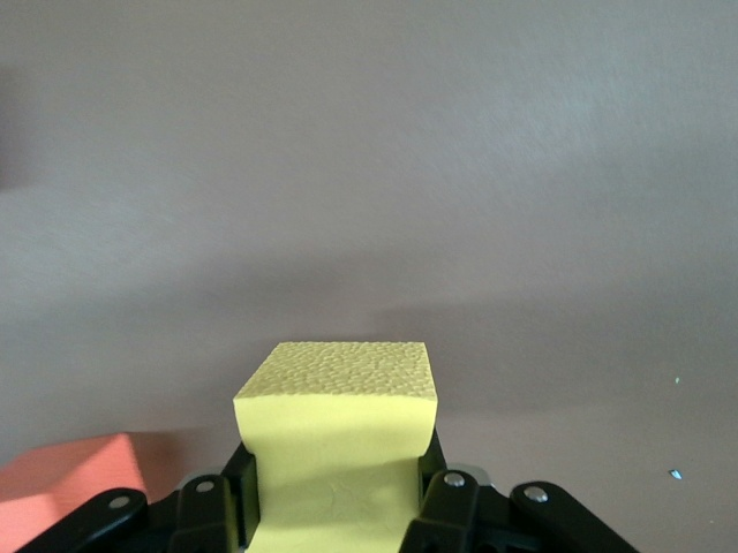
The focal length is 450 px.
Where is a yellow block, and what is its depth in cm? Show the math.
Pixel: (337, 415)
Opposite edges: (247, 447), (426, 447)
Apparent size = 426 - 247 = 179 px
Physical size ~ 5.3 cm
Depth = focal length * physical size / apparent size = 450 * 5.3 / 179 = 13.3 cm
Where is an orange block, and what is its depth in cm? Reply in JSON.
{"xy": [50, 480], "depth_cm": 21.6}
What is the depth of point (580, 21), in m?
0.215
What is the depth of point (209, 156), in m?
0.233
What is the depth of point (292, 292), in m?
0.242
